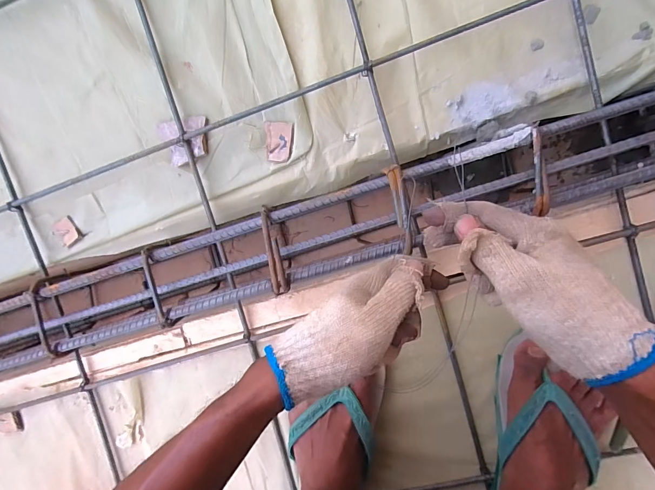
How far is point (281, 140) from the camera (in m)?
0.446
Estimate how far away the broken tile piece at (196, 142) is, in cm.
45.3
